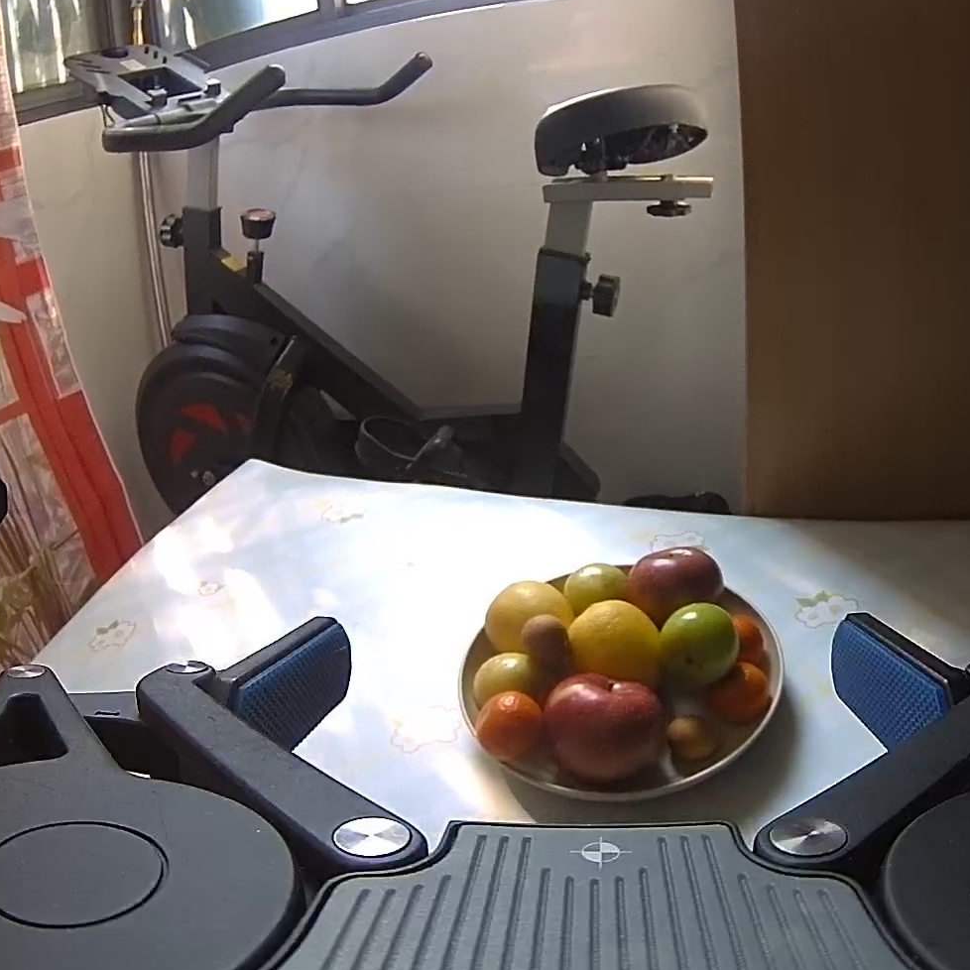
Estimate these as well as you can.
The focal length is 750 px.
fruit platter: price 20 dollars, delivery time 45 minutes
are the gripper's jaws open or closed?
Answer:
wide open
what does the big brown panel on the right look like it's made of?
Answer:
wood or cardboard
gripper aperture needed for the green fruit at x=698, y=642? Answer in a sentence.
Answer:
The true width of the green fruit at x=698, y=642 is 4.7 cm.
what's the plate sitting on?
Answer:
it's on a table with a pale, flower-patterned cover.
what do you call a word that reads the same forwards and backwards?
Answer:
it's called a palindrome.
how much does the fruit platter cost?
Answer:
the fruit platter costs 20 dollars.
